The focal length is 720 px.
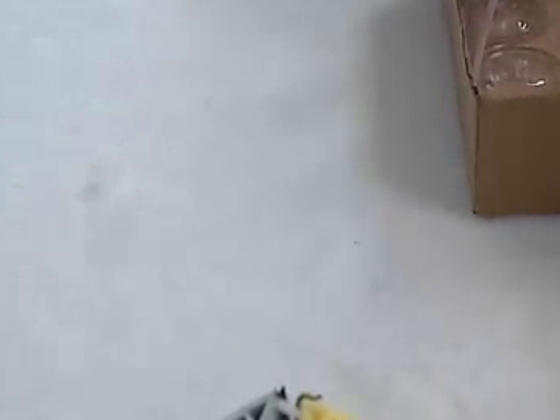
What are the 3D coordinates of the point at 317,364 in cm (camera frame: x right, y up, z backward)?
(1.2, -4.8, -22.3)

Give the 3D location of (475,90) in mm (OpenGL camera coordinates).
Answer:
(59, 36, -219)

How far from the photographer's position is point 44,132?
32.8cm

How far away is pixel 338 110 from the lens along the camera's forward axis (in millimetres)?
306

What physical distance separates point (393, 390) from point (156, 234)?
11.0 cm

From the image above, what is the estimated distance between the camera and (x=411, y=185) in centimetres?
26.9

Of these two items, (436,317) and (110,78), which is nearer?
(436,317)

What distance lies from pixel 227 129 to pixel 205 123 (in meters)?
0.011

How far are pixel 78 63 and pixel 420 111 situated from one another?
16.8 centimetres

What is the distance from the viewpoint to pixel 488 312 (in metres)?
0.225

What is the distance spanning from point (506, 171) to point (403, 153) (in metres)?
0.056

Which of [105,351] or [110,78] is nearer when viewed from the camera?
[105,351]

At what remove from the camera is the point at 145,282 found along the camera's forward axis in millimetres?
259

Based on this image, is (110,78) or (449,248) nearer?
(449,248)

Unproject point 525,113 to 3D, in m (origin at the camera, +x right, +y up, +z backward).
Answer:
(0.074, 0.029, -0.216)

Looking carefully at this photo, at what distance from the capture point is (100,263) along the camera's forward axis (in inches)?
10.62

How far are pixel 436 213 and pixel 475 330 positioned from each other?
52mm

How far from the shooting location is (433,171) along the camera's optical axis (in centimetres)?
27.2

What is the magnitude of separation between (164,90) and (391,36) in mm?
105

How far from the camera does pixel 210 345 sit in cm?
23.6

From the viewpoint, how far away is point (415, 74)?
1.025 feet
